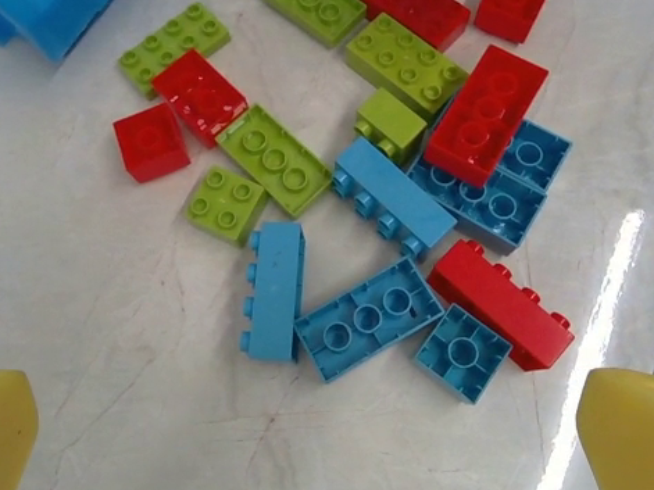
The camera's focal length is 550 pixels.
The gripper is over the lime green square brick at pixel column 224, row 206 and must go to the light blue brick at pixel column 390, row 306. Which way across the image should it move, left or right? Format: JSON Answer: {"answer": "right"}
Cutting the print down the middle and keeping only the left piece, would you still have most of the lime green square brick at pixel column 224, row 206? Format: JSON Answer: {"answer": "yes"}
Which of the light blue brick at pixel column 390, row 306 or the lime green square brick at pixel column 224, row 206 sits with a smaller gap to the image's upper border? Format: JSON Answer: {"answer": "the lime green square brick"}
